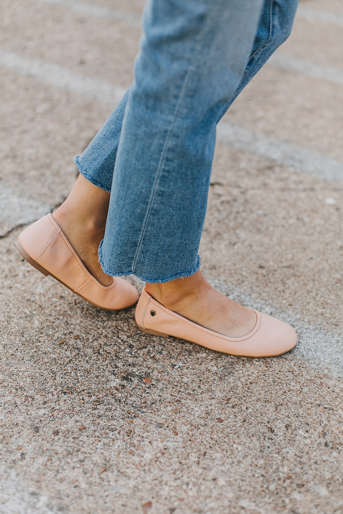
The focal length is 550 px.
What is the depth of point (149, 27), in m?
0.61
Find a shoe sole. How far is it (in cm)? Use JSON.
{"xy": [167, 335], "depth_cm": 85.7}
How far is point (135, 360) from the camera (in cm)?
81.9
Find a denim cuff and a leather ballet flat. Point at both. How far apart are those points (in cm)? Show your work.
Denim cuff: at (145, 277), depth: about 74.5 cm
Leather ballet flat: at (193, 333), depth: about 83.4 cm
Gap in the image plane: about 11.3 cm
Depth gap = 83.4 - 74.5 = 8.9 cm
Distance = sqrt(gap in the image plane^2 + depth gap^2) = sqrt(11.3^2 + 8.9^2) = 14.4 cm
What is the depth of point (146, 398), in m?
0.77
